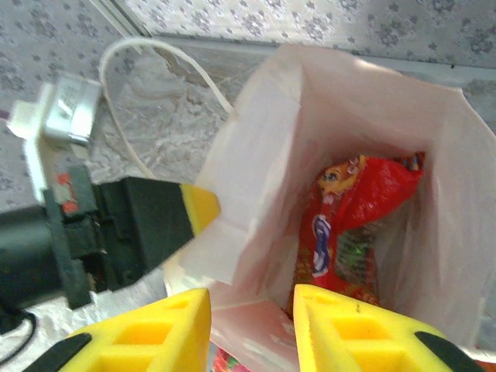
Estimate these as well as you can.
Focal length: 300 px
Input: Is the bag seen at (263,194) located on the left relative to the gripper in this image?
Output: no
Input: How much further along its pointing direction must the tool tip go to reach the level of the bag seen at (263,194)?
Output: It's 134 mm.
